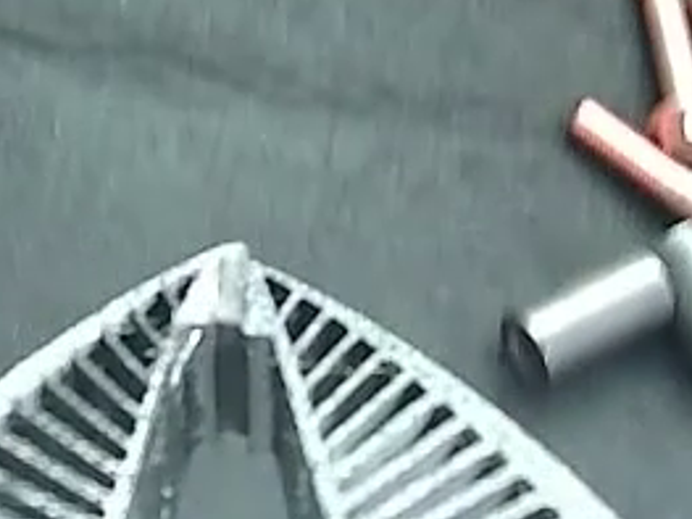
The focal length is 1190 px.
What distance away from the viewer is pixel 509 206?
0.918 feet

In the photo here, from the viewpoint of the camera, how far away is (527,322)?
250 millimetres

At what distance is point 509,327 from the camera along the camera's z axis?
259 millimetres

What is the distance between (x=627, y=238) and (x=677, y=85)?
0.127 feet

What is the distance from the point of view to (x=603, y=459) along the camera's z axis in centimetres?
25.9

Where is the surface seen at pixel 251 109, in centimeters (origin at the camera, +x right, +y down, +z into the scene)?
(-2.2, -3.5, 27.8)

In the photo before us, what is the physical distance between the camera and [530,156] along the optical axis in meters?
0.286

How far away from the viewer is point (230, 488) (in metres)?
0.236

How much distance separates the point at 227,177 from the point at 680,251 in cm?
10.1

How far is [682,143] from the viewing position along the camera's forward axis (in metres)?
0.276

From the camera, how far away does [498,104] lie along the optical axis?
0.953ft

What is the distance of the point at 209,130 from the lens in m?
0.275

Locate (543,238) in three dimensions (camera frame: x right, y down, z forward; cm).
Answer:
(4.6, -0.5, 27.8)

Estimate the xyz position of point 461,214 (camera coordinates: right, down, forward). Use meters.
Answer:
(0.027, -0.010, 0.276)
